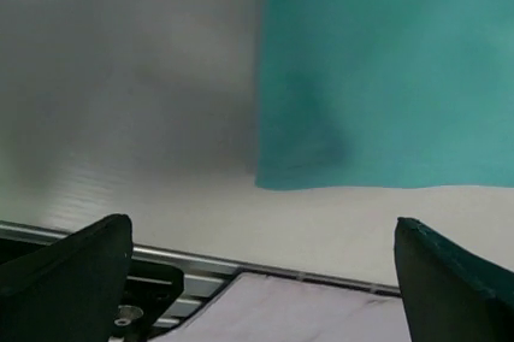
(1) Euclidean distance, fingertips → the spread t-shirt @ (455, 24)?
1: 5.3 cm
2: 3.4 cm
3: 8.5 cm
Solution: 3
